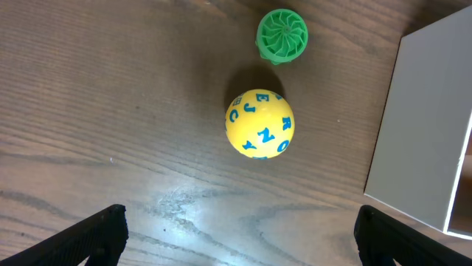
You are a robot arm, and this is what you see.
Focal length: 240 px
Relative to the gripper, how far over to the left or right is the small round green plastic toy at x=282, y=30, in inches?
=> right by 1.7
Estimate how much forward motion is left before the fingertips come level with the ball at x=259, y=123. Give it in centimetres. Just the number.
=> 11.2
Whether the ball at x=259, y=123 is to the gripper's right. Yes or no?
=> yes
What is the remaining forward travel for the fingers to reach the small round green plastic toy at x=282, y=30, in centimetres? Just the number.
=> 18.6
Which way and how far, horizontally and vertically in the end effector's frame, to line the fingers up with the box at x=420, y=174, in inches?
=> right by 6.2, down by 1.9
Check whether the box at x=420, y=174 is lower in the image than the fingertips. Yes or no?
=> no
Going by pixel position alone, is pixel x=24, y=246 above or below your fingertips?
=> below
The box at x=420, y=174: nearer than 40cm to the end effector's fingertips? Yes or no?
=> yes
